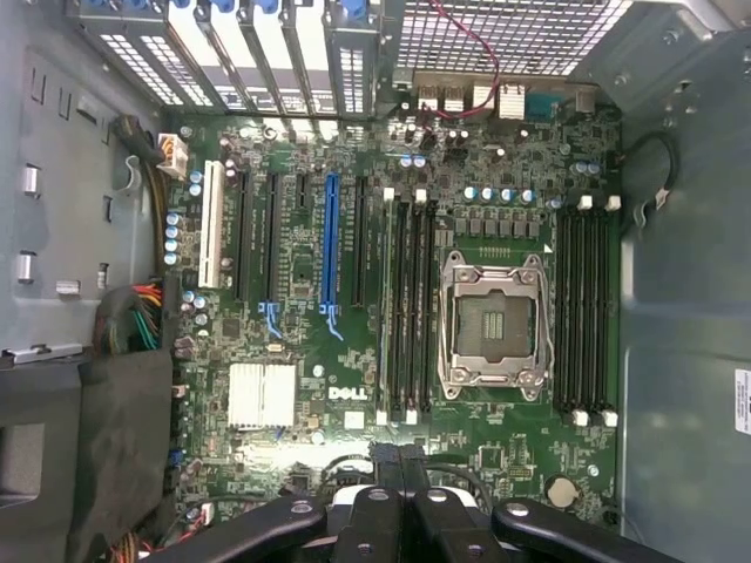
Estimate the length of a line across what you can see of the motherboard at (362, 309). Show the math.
True size ≈ 30.6 cm
Endpoints: (181, 307), (616, 312)
Apparent size = √((616 - 181)² + (312 - 307)²) = 435 px
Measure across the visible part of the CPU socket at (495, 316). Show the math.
True size ≈ 8.4 cm
Endpoints: (494, 386), (497, 266)
Apparent size = √((497 - 494)² + (386 - 266)²) = 120 px
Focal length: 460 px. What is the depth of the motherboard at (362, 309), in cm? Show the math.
Depth = focal length · true size / apparent size = 460 · 30.6 / 435 = 32.4 cm
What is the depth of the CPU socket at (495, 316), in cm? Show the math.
Depth = focal length · true size / apparent size = 460 · 8.4 / 120 = 32.2 cm
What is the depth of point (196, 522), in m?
0.314
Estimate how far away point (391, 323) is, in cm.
32.6
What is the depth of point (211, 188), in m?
0.315
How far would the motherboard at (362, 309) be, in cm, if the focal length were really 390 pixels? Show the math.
Depth = focal length · true size / apparent size = 390 · 30.6 / 435 = 27.4 cm
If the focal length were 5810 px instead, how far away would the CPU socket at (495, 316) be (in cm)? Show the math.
Depth = focal length · true size / apparent size = 5810 · 8.4 / 120 = 406.7 cm
